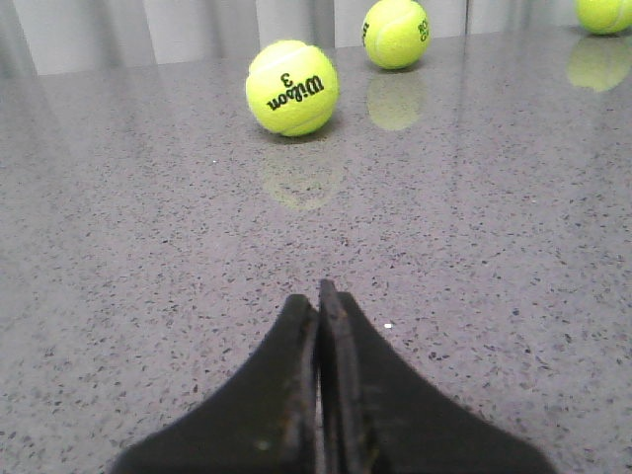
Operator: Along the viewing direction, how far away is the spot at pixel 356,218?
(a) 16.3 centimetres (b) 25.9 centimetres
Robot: (b)
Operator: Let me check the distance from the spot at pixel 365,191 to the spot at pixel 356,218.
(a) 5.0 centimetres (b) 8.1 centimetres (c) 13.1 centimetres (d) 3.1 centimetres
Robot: (d)
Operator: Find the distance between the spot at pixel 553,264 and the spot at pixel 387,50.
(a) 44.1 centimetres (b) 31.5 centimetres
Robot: (b)
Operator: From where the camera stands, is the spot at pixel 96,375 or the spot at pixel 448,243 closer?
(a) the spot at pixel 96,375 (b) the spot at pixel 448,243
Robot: (a)
